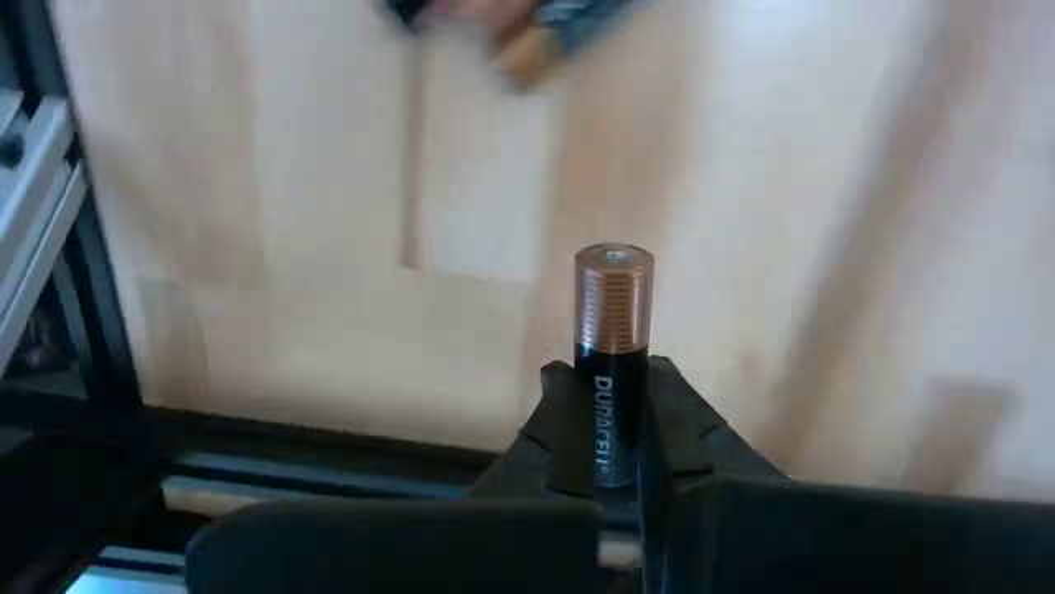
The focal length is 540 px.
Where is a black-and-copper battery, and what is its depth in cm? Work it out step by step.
Pixel: (614, 264)
Edge pixels: (614, 243), (614, 487)
Size in pixels = 487 − 243 = 244 px
Physical size ≈ 4.2 cm
Distance from the camera = focal length × physical size ÷ size in pixels = 540 × 4.2 ÷ 244 = 9.3 cm
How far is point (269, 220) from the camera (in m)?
0.168
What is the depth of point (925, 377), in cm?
18.2
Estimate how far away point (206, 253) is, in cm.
17.4
